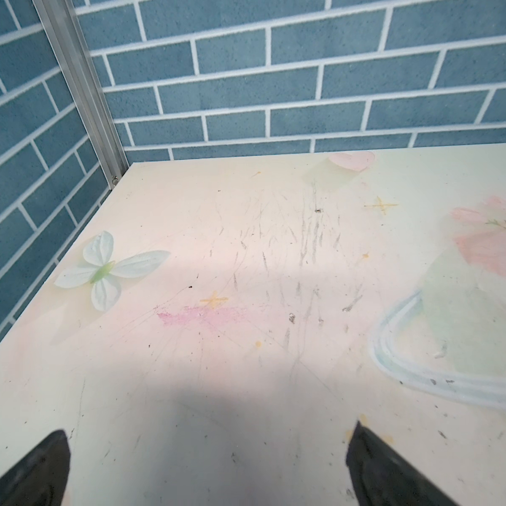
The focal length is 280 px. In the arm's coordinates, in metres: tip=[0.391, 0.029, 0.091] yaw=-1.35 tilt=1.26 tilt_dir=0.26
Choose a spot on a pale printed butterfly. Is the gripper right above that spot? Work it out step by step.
Pale printed butterfly: at (103, 271)
Where the gripper would land: (230, 479)
Offset right in the picture ≈ -0.119 m
Offset up in the picture ≈ 0.164 m
Picture right, in the arm's axes = (cos(yaw), sin(yaw)) = (cos(-1.35), sin(-1.35)) = (0.219, -0.976)
Picture up, in the arm's axes = (-sin(yaw), cos(yaw)) = (0.976, 0.219)
Move = offset right * picture right + offset up * picture up = -0.119 * (0.219, -0.976) + 0.164 * (0.976, 0.219) = (0.134, 0.152) m
Goal = tip + move = (0.391, 0.029) + (0.134, 0.152) = (0.525, 0.181) m
Distance to move = sqrt(0.134^2 + 0.152^2) = 0.203 m
Lined up (within 0.02 m)? 0.203 >= 0.02, so no
